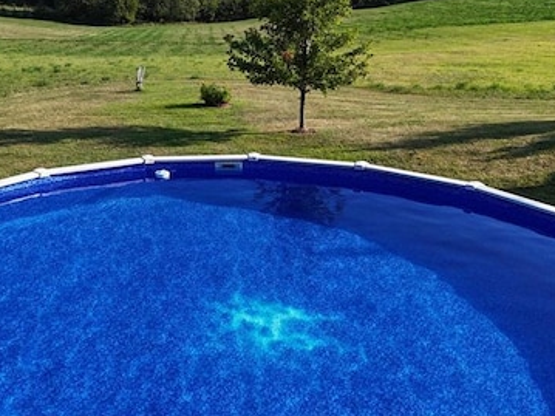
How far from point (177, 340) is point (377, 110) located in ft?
47.7

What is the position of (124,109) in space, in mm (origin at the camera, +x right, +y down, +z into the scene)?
(-5267, -3409, 20995)

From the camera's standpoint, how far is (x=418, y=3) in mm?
75392

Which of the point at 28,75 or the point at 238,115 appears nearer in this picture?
the point at 238,115

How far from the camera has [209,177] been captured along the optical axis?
49.9 ft

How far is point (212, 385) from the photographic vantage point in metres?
8.19

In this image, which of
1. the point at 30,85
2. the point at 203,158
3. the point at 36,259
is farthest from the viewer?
the point at 30,85

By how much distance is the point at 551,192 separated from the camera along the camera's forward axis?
14047 mm

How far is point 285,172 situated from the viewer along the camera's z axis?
15283mm

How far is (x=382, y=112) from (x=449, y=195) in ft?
26.0

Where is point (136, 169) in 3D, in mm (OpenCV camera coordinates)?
(-3384, -927, 14749)

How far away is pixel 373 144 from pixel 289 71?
299 centimetres

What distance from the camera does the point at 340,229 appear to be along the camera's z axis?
13.2 m

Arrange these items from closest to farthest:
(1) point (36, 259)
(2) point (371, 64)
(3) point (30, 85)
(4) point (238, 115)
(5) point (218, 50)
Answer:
(1) point (36, 259), (4) point (238, 115), (3) point (30, 85), (2) point (371, 64), (5) point (218, 50)

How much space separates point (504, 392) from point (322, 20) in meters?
11.3

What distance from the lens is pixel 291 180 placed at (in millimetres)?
15191

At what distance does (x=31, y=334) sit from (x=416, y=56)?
34383 mm

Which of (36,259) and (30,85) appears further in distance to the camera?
(30,85)

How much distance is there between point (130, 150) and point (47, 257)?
5339 millimetres

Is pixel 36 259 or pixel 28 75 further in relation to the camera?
pixel 28 75

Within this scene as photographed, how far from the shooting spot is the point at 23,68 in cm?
3330

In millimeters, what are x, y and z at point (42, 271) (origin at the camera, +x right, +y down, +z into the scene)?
(-4172, 1135, 10774)

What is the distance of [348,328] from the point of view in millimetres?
9746
